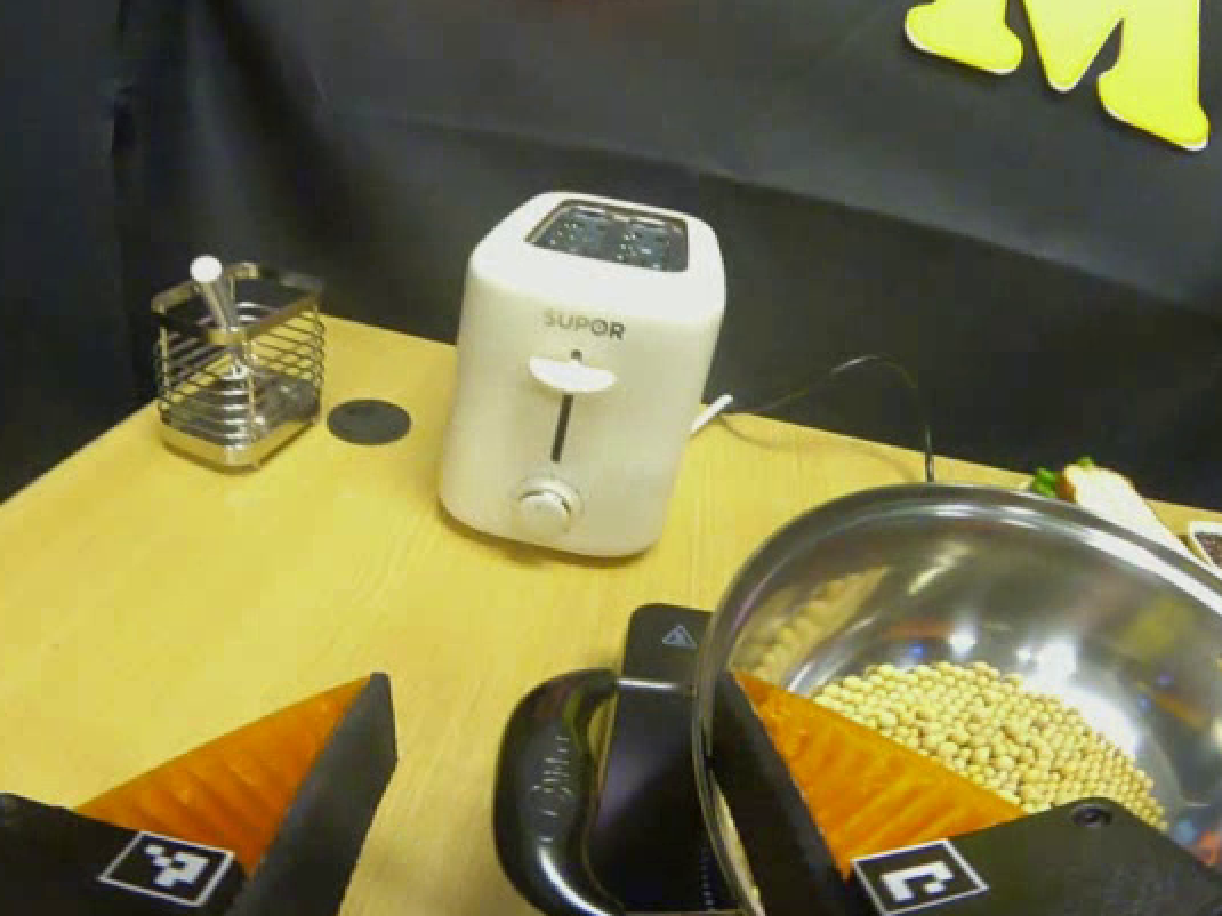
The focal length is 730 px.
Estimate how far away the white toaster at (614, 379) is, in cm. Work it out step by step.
Actual span ≈ 11.2 cm
Edge pixels: (458, 348), (703, 397)
Span in the image = √((703 - 458)² + (397 - 348)²) = 250 px
Distance from the camera = focal length × actual span / span in the image = 730 × 11.2 / 250 = 32.7 cm
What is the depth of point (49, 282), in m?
0.54
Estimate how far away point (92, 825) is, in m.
0.07
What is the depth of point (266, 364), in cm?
35.7
